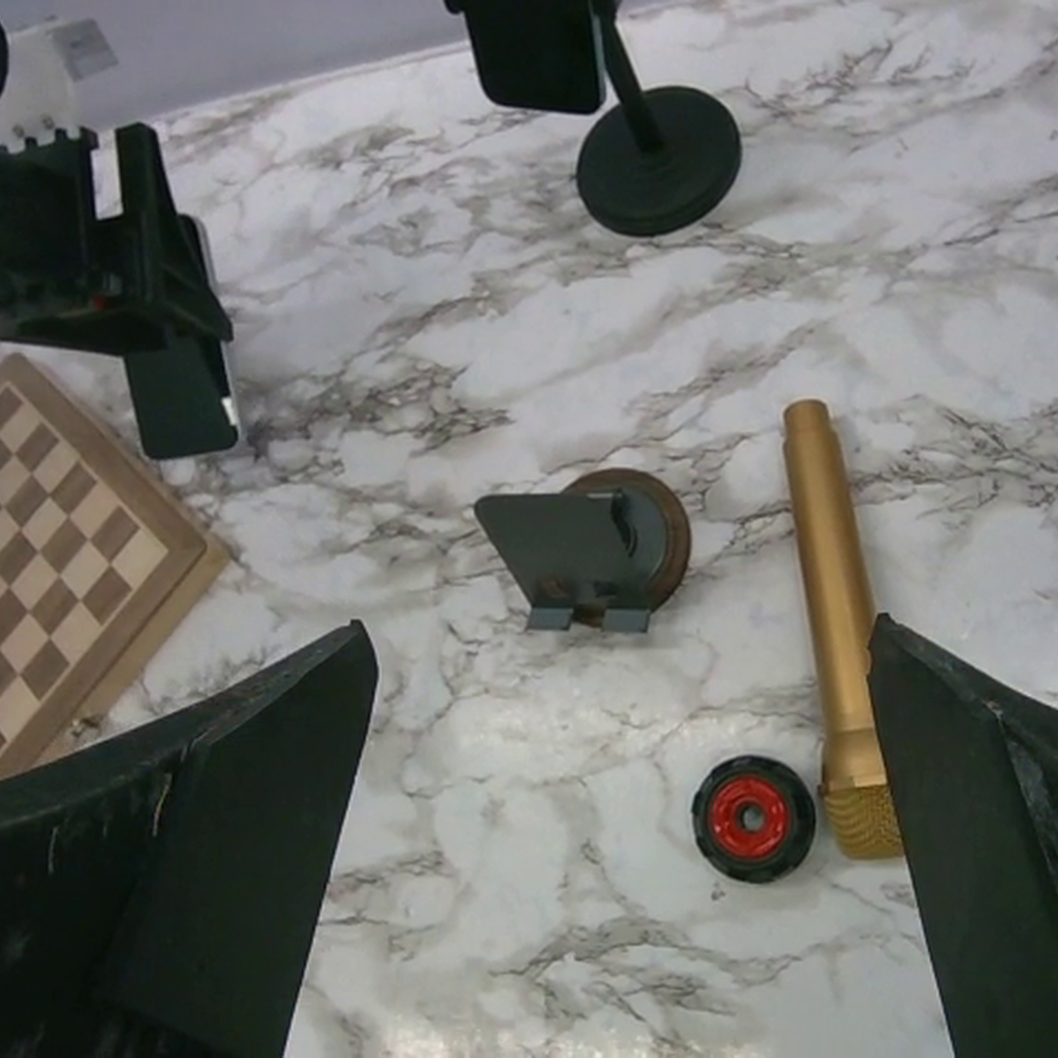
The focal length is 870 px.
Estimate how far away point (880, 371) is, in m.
0.49
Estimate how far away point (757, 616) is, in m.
0.47
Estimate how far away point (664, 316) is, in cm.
54.3
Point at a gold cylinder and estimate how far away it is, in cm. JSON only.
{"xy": [856, 794], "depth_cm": 38.2}
